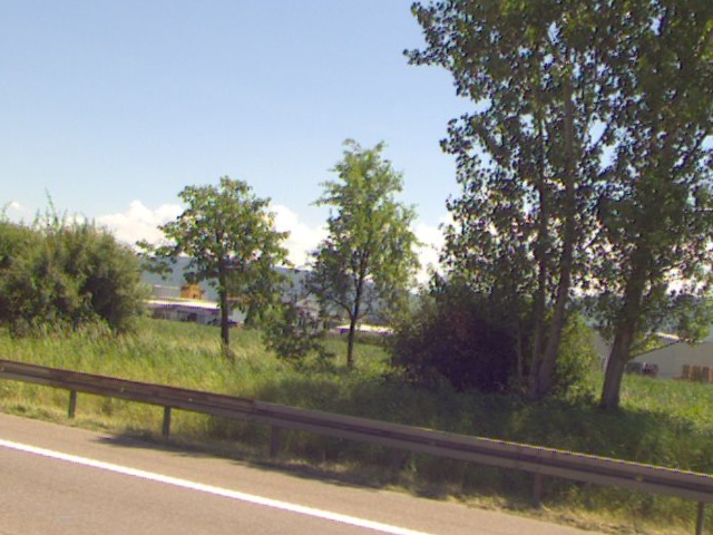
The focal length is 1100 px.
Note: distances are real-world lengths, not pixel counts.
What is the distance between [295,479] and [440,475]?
3116mm

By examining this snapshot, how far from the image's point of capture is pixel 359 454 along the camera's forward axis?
54.8 feet

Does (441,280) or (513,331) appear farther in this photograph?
(441,280)

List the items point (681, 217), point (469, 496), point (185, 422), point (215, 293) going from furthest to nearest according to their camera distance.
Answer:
point (215, 293)
point (185, 422)
point (681, 217)
point (469, 496)

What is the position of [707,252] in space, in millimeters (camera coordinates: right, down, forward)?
(6014, -233, 18897)

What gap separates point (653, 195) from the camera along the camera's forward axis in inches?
680

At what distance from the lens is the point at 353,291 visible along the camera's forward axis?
77.5 feet

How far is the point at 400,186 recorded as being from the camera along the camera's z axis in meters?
24.5

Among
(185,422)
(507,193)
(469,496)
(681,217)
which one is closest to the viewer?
(469,496)

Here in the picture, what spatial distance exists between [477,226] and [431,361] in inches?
99.2

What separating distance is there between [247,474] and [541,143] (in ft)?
31.6

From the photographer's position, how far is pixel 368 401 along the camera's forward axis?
18614mm

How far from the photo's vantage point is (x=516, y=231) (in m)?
20.6

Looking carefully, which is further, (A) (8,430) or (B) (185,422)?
(B) (185,422)

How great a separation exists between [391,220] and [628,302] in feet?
18.0

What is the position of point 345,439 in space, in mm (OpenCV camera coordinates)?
(-143, 2194, 14449)

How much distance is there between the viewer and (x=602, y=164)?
20080 millimetres

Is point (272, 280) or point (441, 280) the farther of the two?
point (272, 280)

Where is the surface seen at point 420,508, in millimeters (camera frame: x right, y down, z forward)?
(728, 2625, 12280)

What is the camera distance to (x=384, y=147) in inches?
937

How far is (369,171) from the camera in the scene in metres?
23.9

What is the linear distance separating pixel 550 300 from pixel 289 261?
22.6ft

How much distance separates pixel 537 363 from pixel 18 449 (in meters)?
9.34
